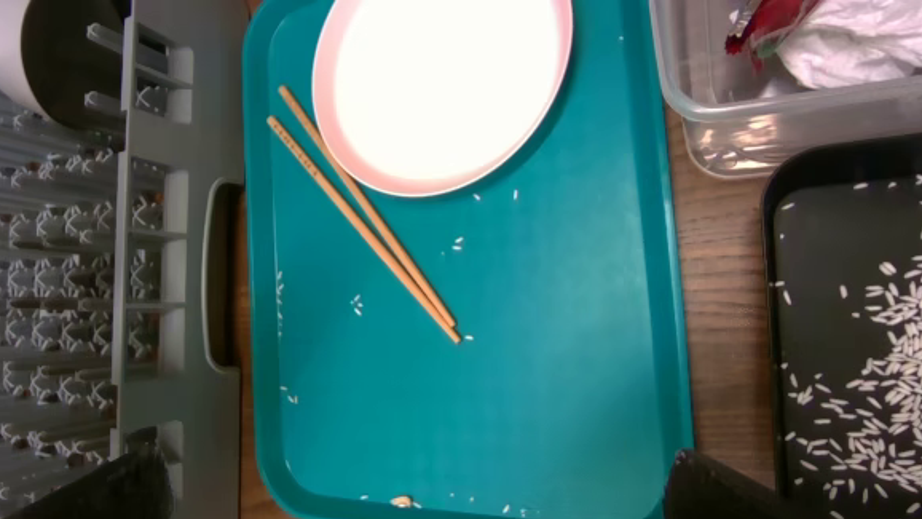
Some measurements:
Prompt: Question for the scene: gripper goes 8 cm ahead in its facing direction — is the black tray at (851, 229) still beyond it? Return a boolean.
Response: true

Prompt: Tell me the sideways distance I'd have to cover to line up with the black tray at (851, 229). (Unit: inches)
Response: 8.3 in to the right

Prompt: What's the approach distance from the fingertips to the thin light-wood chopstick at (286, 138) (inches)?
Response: about 13.8 in

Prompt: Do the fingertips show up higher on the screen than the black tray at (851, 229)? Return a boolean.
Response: false

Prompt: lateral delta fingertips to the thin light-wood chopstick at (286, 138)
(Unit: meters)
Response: 0.105 m to the left

